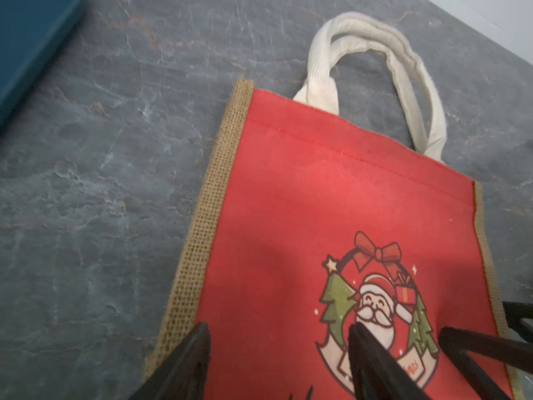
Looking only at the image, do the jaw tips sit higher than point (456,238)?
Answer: No.
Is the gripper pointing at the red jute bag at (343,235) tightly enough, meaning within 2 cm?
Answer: No.
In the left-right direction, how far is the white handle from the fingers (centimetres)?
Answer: right by 9.1
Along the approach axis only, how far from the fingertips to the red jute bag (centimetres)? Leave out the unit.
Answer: 7.2
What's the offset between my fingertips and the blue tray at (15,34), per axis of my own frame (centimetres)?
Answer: left by 16.5, then up by 11.3, then forward by 10.6
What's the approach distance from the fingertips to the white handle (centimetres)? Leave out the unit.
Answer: 21.9
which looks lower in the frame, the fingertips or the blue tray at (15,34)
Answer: The fingertips.
